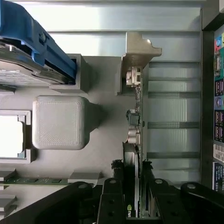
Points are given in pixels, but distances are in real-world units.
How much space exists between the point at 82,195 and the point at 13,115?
0.173 m

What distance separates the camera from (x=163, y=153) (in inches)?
9.40

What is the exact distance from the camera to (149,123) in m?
0.240

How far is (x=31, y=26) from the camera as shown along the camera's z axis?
9.4 cm

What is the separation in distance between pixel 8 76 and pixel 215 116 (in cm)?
22.1

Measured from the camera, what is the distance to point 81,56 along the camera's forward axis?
0.653 feet

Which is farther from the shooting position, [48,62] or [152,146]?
[152,146]

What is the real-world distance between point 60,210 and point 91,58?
0.622 feet

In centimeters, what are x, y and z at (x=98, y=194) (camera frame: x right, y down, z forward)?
(-0.7, 4.5, 10.1)

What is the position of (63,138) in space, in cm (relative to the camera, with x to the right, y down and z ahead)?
(-2.5, 1.4, 9.7)

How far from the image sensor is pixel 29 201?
24.2cm

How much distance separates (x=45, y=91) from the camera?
0.783 ft

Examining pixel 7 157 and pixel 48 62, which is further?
pixel 7 157

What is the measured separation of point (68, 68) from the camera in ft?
0.582

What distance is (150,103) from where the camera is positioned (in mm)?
240

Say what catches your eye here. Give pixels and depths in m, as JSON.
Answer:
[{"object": "gpu", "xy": [134, 117], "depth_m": 0.153}]

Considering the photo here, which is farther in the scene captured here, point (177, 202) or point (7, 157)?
point (7, 157)

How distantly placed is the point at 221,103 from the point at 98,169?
0.169 meters
